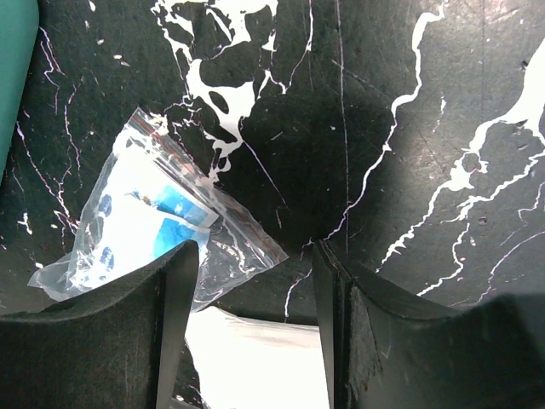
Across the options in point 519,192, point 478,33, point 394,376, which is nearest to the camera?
point 394,376

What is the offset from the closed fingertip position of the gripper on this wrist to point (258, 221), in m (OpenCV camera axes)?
(0.001, -0.011, 0.003)

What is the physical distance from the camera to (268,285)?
17.2 cm

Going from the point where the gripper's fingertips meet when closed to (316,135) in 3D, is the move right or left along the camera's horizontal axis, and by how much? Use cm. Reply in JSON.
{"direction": "right", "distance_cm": 2.4}

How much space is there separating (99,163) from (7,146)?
48 millimetres

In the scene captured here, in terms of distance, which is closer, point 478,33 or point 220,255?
point 478,33

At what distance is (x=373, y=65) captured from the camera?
109 millimetres

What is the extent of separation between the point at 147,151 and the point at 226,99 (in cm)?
4.2

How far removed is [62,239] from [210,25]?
151 mm

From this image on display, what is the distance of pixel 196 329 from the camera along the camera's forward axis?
199 millimetres

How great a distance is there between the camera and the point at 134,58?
4.97 inches

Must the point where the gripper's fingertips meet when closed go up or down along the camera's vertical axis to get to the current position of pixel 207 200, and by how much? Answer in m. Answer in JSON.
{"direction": "up", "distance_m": 0.020}

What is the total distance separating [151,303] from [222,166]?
71mm

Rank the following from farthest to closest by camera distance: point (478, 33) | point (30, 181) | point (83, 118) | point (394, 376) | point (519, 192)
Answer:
point (30, 181)
point (83, 118)
point (519, 192)
point (478, 33)
point (394, 376)

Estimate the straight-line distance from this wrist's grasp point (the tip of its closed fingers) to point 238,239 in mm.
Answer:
12

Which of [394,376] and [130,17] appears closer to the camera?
[394,376]

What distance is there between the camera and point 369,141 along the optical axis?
122 millimetres

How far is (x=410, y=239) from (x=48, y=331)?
12.8 cm

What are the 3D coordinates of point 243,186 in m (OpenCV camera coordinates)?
(-0.013, -0.009, 0.145)

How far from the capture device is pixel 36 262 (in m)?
0.21

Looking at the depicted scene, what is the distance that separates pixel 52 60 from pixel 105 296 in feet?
0.36

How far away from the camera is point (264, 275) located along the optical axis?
0.17 m

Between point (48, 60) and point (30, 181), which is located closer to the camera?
point (48, 60)

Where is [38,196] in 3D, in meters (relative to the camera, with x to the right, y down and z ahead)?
(-0.126, -0.006, 0.178)

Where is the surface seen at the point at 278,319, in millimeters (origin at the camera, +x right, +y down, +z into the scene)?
(3, 62, 184)

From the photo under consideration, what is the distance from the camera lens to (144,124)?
0.450 ft

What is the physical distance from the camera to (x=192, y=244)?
0.13 meters
